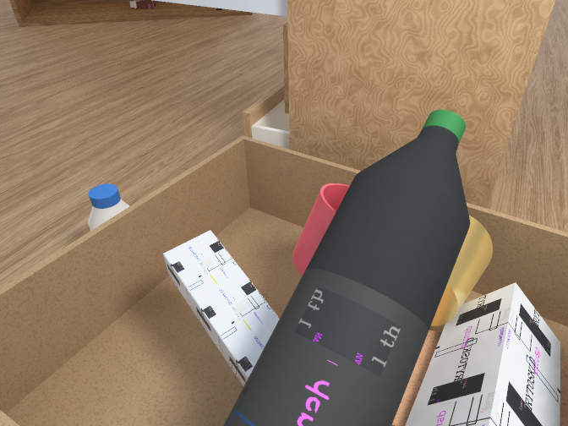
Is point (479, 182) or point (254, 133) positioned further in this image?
point (254, 133)

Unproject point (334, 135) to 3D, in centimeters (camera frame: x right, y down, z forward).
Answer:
(7.0, -10.8, 57.7)

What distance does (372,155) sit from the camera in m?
0.568

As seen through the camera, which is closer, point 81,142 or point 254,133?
point 254,133

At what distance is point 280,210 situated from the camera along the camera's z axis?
617 mm

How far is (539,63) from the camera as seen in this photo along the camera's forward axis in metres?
1.229

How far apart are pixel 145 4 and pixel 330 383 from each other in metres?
1.863

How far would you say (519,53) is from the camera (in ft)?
1.392

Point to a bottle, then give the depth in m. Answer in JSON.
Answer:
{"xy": [366, 292], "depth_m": 0.229}

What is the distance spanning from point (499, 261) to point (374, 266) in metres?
0.298

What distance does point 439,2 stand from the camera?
432 millimetres

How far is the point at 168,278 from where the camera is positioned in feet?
1.753

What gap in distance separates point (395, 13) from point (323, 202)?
242mm

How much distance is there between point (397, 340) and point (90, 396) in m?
0.326

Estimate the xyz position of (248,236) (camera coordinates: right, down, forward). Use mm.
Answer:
(-49, 33, 596)

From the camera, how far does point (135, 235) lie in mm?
468

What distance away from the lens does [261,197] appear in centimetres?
62.4

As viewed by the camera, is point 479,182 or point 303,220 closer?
point 479,182
